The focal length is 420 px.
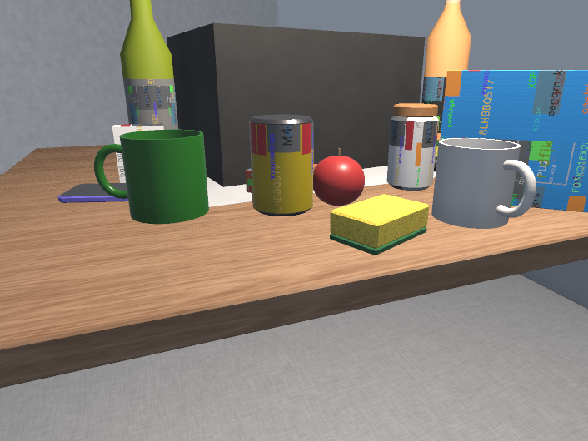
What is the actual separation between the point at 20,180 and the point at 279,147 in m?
0.454

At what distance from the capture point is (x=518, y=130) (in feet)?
1.608

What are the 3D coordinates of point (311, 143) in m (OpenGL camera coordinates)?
(0.021, 0.088, -0.477)

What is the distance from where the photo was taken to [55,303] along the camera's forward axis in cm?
30.5

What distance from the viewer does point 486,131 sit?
0.503 m

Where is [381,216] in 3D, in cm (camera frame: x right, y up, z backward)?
(8.1, 0.4, -38.6)

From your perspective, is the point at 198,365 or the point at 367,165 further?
the point at 198,365

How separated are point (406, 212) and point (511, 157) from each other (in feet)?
0.428

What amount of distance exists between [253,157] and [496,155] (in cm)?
25.9

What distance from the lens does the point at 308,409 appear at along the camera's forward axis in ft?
3.656

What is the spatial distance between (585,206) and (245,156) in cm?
44.6

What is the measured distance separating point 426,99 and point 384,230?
61.0 cm

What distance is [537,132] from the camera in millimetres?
484

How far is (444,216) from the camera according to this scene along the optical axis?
459mm

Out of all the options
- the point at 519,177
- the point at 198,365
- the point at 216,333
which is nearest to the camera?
the point at 216,333

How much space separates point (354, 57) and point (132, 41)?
0.338m

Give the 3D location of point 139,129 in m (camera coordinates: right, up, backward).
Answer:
(-0.225, 0.133, -0.615)

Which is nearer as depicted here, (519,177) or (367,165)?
(519,177)

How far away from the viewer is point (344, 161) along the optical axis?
49.8 centimetres

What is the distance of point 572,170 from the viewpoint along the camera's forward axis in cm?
48.2

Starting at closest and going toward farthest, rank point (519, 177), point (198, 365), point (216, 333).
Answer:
point (216, 333)
point (519, 177)
point (198, 365)

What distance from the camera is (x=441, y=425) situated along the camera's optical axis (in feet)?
3.461

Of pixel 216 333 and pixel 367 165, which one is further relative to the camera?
pixel 367 165
